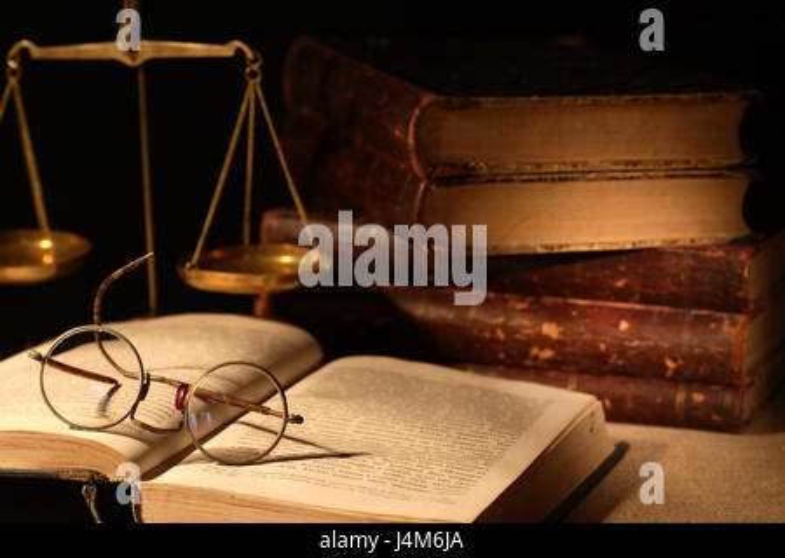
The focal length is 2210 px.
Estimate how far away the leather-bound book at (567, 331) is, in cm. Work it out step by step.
Opposite edges: (394, 304), (749, 334)
True size ≈ 18.4 cm
Apparent size = sqrt((749 - 394)^2 + (334 - 304)^2) = 356 px
Distance = focal length * true size / apparent size = 2210 * 18.4 / 356 = 114.2 cm
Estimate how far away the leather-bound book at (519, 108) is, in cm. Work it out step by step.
Opposite edges: (283, 99), (743, 117)
True size ≈ 23.5 cm
Apparent size = sqrt((743 - 283)^2 + (117 - 99)^2) = 460 px
Distance = focal length * true size / apparent size = 2210 * 23.5 / 460 = 112.9 cm
